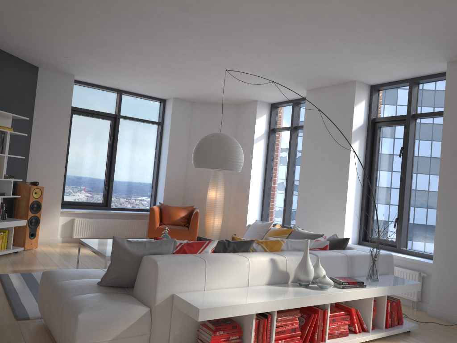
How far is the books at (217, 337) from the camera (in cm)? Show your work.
Endpoints: (197, 333), (240, 336)
True size ≈ 31.4 cm
Apparent size = √((240 - 197)² + (336 - 333)²) = 43 px
Focal length ≈ 400 px
Depth = focal length · true size / apparent size = 400 · 31.4 / 43 = 292.1 cm
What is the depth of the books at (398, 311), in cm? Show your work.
Endpoints: (390, 296), (402, 324)
True size ≈ 30.7 cm
Apparent size = √((402 - 390)² + (324 - 296)²) = 30 px
Depth = focal length · true size / apparent size = 400 · 30.7 / 30 = 409.3 cm
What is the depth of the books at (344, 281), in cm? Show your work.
Endpoints: (332, 281), (363, 281)
True size ≈ 27.7 cm
Apparent size = 363 - 332 = 31 px
Depth = focal length · true size / apparent size = 400 · 27.7 / 31 = 357.4 cm
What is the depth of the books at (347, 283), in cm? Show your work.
Endpoints: (333, 284), (366, 284)
True size ≈ 29.6 cm
Apparent size = 366 - 333 = 33 px
Depth = focal length · true size / apparent size = 400 · 29.6 / 33 = 358.8 cm
